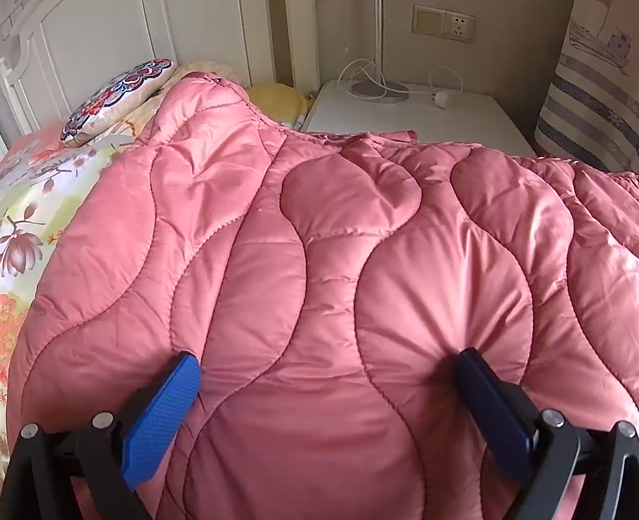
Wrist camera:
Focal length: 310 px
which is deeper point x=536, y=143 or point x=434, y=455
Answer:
point x=536, y=143
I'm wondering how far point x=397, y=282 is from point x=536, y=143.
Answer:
73.2 cm
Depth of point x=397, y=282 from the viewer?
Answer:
10.6 cm
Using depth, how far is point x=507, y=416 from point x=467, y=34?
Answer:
93.3 cm
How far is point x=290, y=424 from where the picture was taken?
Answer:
8.5 cm
